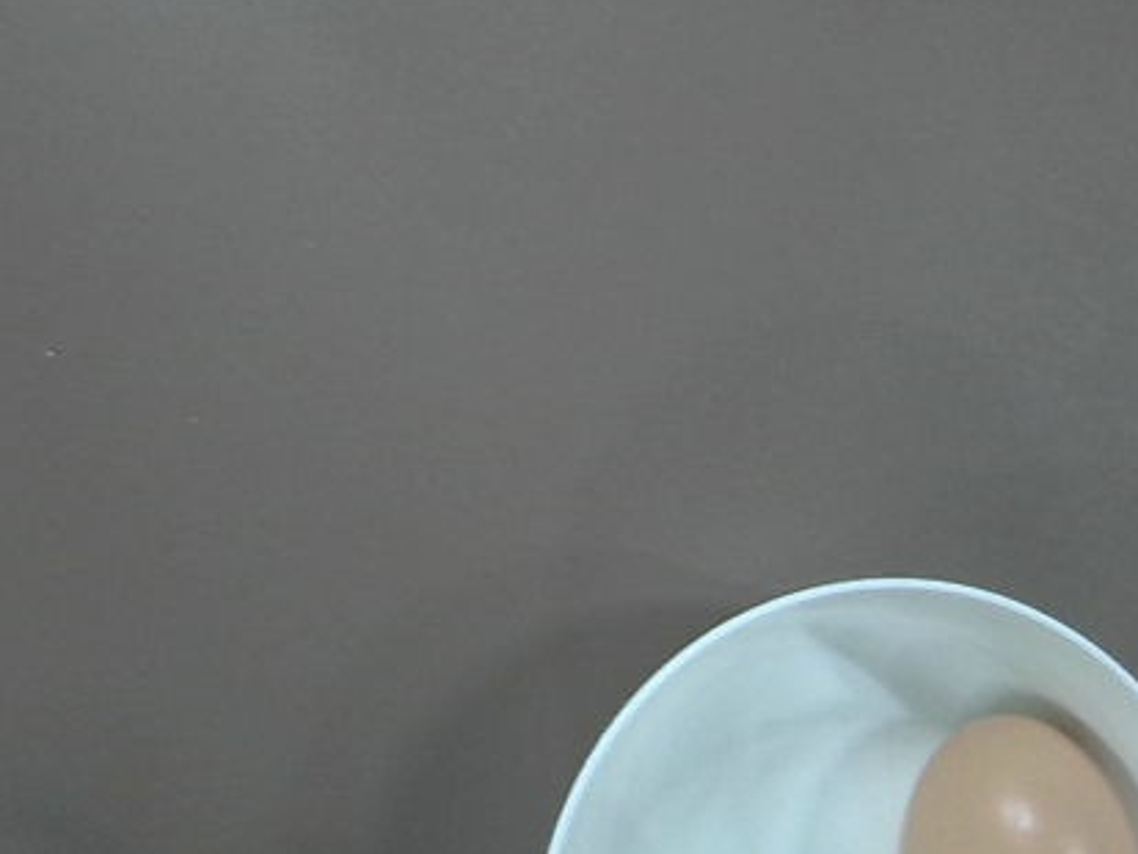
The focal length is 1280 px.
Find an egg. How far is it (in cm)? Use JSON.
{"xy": [1018, 827], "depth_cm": 22.4}
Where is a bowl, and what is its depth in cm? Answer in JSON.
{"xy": [742, 800], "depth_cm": 25.0}
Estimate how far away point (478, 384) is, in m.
0.264
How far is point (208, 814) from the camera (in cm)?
24.7
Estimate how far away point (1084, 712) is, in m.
0.228
